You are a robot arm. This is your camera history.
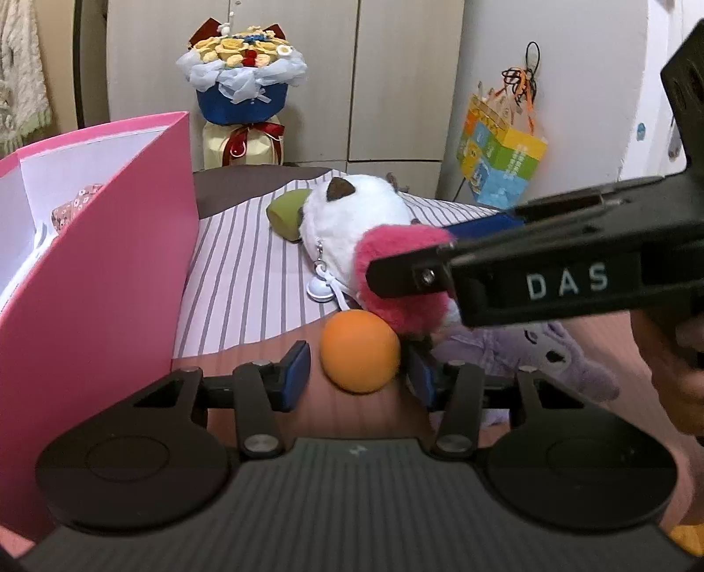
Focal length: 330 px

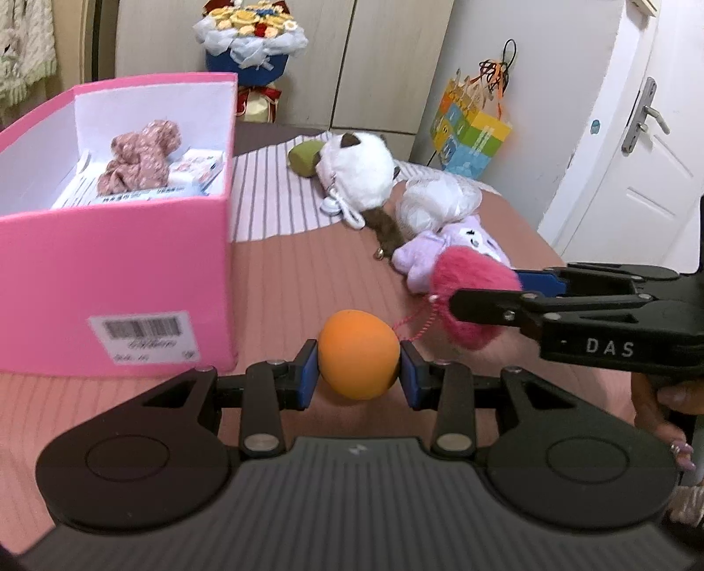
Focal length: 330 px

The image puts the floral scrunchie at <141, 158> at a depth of 24.2 centimeters.
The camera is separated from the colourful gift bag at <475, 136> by 72.7 centimeters.
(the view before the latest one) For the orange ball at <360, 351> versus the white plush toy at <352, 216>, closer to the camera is the orange ball.
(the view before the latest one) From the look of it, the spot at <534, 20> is 53.8 centimeters from the camera.
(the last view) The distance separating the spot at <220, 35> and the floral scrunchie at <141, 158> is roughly 46.7 centimeters.
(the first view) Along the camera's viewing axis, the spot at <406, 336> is 15.2 centimeters out.
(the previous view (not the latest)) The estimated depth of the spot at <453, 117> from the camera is 98.1 centimeters.
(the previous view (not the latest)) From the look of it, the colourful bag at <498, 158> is 62.7 centimeters from the camera.
